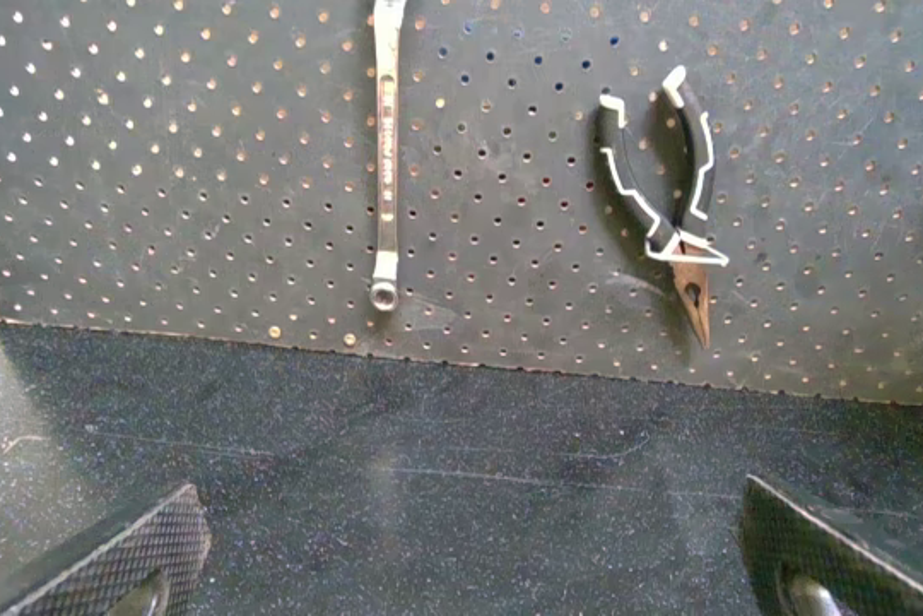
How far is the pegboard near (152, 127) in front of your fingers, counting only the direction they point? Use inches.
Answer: That'd be 10 inches.
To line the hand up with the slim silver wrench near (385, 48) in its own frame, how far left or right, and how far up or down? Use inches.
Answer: Move 2 inches left and 3 inches up.
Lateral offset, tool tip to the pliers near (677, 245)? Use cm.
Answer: 11 centimeters right or so.
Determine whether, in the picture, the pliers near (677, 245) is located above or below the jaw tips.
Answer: The pliers near (677, 245) appears above the jaw tips in the picture.
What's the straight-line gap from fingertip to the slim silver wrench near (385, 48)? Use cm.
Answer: Something like 26 centimeters.
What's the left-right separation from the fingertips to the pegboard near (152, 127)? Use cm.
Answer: About 20 centimeters left, I think.
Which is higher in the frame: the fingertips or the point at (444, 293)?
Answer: In the frame, the point at (444, 293) appears higher than the fingertips.
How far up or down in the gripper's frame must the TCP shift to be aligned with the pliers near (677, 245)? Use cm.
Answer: It's 4 centimeters down in the gripper's frame.
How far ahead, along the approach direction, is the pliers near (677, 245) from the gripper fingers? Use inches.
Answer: About 9 inches, forward only.
